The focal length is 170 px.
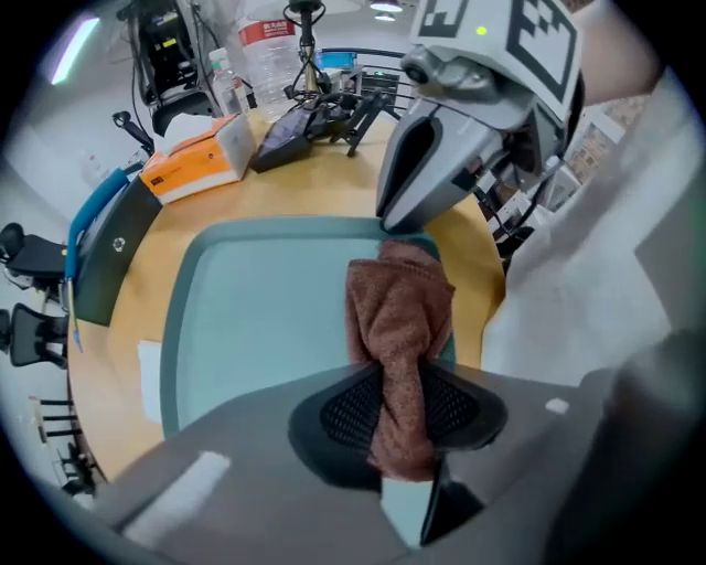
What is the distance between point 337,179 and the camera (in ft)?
0.598

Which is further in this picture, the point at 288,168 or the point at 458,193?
the point at 288,168

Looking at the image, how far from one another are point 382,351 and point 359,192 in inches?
6.40

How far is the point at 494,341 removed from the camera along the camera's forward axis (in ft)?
0.380

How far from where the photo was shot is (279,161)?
0.177m

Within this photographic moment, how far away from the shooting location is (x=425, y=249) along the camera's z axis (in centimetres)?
13.2

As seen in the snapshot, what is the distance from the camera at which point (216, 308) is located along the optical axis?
12.0 centimetres

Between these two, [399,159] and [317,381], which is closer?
[317,381]

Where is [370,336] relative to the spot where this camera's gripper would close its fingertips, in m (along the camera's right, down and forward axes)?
(0.002, -0.013, 0.007)

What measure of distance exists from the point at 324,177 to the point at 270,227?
9.4 centimetres

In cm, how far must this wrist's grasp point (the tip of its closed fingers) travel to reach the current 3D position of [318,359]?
3.5

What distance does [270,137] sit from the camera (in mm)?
174

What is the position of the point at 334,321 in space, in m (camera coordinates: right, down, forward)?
(-0.016, 0.031, 0.122)

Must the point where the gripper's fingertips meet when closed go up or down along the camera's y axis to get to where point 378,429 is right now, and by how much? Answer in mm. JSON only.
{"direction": "down", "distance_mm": 60}

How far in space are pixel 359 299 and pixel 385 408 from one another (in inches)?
3.34

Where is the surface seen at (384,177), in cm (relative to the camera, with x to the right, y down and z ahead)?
(2.5, -9.1, 13.2)

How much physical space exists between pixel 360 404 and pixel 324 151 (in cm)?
29.3

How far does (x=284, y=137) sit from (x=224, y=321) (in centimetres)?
21.4

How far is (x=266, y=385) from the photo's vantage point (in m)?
0.103

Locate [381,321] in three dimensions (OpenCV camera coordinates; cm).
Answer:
(1.8, 2.9, 11.6)

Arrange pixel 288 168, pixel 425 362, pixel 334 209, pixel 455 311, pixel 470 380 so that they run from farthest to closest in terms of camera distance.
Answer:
pixel 288 168 > pixel 334 209 > pixel 455 311 > pixel 425 362 > pixel 470 380

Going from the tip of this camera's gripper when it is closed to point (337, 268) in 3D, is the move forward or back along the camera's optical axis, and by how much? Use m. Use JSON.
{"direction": "forward", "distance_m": 0.027}

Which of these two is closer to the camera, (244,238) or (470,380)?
(470,380)

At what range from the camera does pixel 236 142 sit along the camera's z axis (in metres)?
0.148

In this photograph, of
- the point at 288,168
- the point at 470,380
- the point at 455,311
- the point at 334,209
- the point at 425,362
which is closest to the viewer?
the point at 470,380

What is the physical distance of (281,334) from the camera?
0.117 meters

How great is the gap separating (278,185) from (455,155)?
188 millimetres
